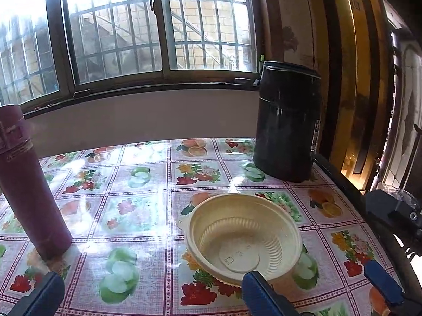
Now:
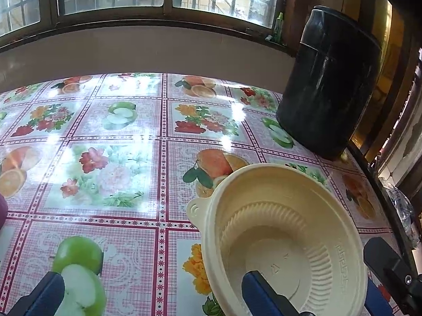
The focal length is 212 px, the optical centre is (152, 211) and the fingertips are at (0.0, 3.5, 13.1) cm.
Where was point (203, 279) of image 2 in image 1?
[193, 262]
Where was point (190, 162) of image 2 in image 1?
[186, 203]
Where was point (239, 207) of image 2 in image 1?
[211, 222]
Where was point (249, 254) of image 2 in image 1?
[222, 248]
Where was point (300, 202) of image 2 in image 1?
[254, 214]
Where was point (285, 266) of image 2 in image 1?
[248, 252]
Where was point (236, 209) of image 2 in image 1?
[209, 224]
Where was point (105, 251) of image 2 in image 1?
[137, 253]
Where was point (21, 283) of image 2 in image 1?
[86, 274]
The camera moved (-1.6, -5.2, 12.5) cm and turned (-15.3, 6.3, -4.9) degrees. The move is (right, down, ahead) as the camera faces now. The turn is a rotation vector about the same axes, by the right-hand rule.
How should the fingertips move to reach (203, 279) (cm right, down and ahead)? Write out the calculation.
Match in image 1: (193, 262)
Lens distortion: small
Corrected for the turn = (193, 262) rotated by (15.3, -6.3, 4.9) degrees = (166, 206)
Shift in y = 206 − 279 = -73 px
Pixels from centre = 206 − 211 = -5 px
Depth = (focal length × move down − pixels from centre × move ahead) / shift = (212 × (-5.2) − (-5) × 12.5) / (-73) = (-1102.4 − (-62.5)) / (-73) = -1039.9 / (-73) = 14.2 cm
Right of the camera ≈ 3.7 cm
Down from the camera ≈ 4.8 cm
Offset = (right, down, depth) − fingertips = (3.7, 4.8, 14.2) − (0.0, 3.5, 13.1) = (3.7, 1.3, 1.1) cm
Would the fingertips close on that exact spot? maybe
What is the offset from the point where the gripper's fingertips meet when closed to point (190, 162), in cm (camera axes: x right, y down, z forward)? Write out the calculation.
Match in image 1: (186, 203)
Lens distortion: small
Corrected for the turn = (186, 203) rotated by (15.3, -6.3, 4.9) degrees = (166, 147)
Shift in x = 166 − 190 = -24 px
Pixels from centre = 166 − 152 = 14 px
Depth = (focal length × move right − pixels from centre × move ahead) / shift = (212 × (-1.6) − 14 × 12.5) / (-24) = (-339.2 − 175) / (-24) = -514.2 / (-24) = 21.4 cm
Right of the camera ≈ 4.0 cm
Down from the camera ≈ -5.2 cm
Offset = (right, down, depth) − fingertips = (4.0, -5.2, 21.4) − (0.0, 3.5, 13.1) = (4.0, -8.7, 8.3) cm
Would the fingertips close on that exact spot? no
